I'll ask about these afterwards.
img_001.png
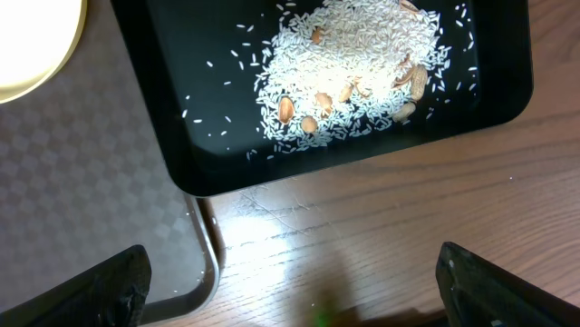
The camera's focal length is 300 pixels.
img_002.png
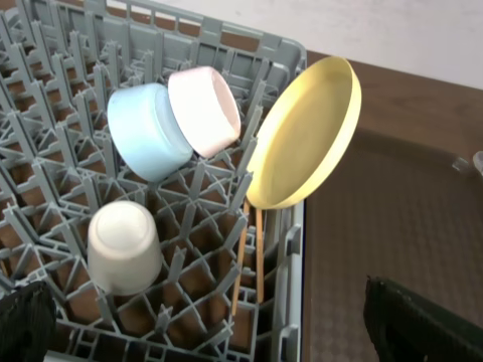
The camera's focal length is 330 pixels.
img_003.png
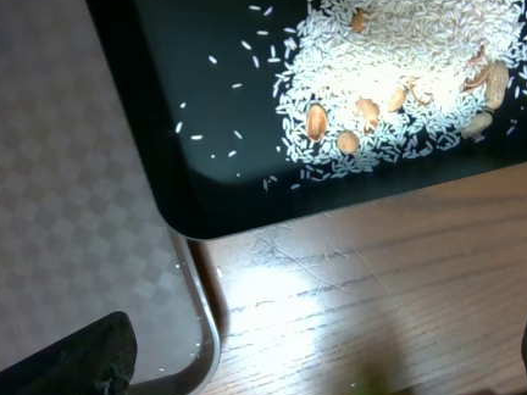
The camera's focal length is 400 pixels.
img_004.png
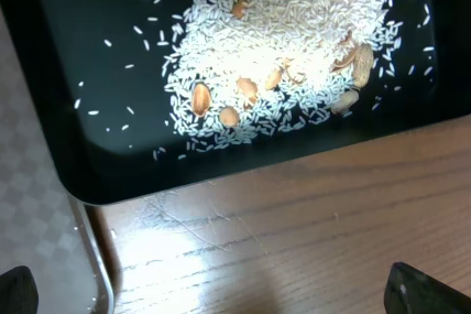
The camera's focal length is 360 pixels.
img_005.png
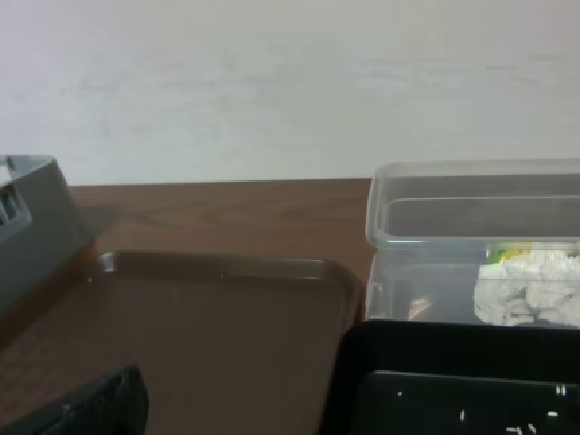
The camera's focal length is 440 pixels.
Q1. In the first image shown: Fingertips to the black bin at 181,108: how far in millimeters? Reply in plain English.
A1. I'd put it at 189 mm.

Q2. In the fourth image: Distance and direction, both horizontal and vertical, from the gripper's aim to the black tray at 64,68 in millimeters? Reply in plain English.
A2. Jog 94 mm to the left and 32 mm up.

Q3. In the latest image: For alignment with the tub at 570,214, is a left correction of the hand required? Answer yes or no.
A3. No.

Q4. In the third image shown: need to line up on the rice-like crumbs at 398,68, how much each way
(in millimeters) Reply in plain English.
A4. 45 mm to the right and 45 mm up.

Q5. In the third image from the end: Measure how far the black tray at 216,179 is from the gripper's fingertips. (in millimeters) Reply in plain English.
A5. roughly 174 mm

